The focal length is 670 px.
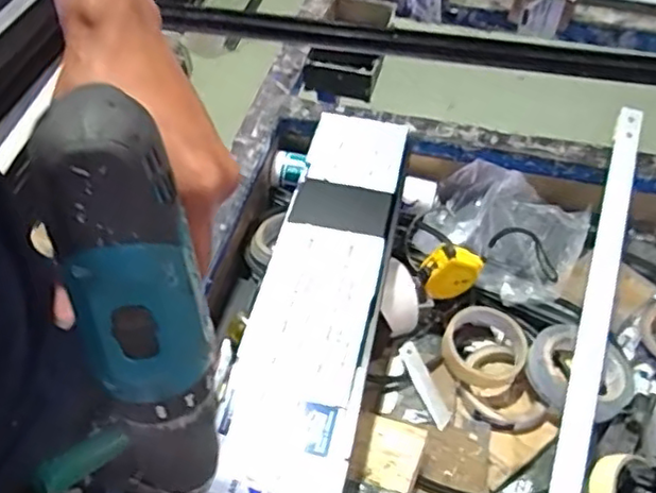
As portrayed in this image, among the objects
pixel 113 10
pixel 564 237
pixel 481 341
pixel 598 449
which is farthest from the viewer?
pixel 564 237

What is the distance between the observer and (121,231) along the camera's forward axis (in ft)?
0.825

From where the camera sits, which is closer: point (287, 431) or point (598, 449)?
point (287, 431)

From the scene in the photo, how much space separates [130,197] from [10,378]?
0.213m

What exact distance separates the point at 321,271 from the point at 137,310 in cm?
36.1

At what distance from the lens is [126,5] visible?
1.074ft

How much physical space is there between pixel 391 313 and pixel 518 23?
0.548 m

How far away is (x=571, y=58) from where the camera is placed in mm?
939

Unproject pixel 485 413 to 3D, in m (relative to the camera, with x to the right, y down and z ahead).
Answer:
(0.163, 0.173, 0.691)

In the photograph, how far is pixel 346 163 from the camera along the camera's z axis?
2.369 feet

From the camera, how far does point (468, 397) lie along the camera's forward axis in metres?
0.705

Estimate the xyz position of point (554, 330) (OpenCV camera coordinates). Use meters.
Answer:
(0.247, 0.092, 0.727)

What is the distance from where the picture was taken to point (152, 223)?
0.260 meters

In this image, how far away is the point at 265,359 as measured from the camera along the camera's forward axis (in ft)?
1.855

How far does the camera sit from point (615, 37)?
104.6 cm

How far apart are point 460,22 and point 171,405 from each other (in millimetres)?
905

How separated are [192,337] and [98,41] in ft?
0.478

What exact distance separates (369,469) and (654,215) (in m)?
0.517

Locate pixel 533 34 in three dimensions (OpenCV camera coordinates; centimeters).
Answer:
(31.1, -32.1, 100.9)

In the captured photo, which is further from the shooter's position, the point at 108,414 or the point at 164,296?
the point at 108,414

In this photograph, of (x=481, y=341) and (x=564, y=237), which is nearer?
(x=481, y=341)

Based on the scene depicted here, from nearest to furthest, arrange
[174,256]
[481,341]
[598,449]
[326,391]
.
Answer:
[174,256], [326,391], [598,449], [481,341]

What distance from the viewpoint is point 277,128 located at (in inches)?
33.55
